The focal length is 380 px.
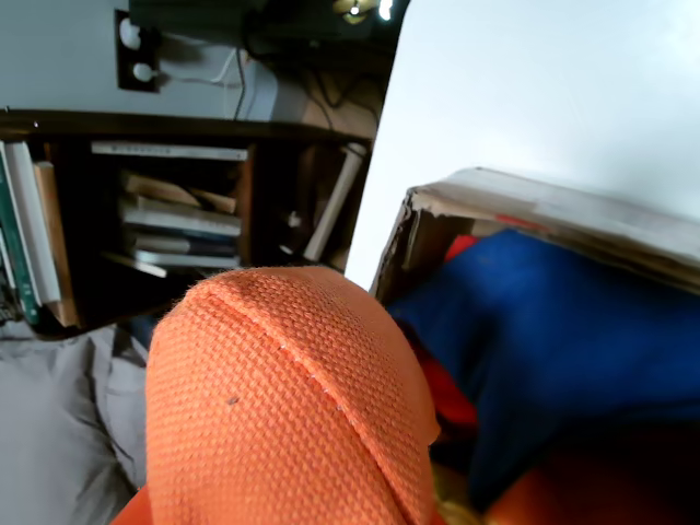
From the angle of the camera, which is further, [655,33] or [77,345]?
[77,345]

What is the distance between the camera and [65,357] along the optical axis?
0.757m

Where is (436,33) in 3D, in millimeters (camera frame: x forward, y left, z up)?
(224, -52, 138)

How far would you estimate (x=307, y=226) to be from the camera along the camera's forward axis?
0.742 metres

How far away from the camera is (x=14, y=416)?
68.2 cm

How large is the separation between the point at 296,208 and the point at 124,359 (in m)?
0.446

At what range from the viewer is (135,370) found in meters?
0.733

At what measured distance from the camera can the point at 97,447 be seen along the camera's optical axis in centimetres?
70.8

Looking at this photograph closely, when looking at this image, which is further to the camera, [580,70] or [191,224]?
[191,224]

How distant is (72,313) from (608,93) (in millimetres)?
679

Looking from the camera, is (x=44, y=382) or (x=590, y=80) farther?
(x=44, y=382)

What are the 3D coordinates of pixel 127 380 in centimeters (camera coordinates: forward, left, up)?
(73.2, 42.4, -21.6)

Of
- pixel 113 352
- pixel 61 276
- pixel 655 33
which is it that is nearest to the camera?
pixel 655 33

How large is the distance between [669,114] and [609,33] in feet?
0.152

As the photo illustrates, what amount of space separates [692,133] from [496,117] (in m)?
0.089

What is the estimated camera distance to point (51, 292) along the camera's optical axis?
1.777 feet

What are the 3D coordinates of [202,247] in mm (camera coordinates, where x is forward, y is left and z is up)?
(633, 241, 34)

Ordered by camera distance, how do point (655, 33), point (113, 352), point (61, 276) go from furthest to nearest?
point (113, 352), point (61, 276), point (655, 33)

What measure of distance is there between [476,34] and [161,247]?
53.6 centimetres

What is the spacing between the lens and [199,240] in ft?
2.054

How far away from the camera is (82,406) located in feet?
2.395

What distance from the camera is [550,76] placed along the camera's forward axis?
7.55 inches

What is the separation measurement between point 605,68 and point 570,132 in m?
0.031
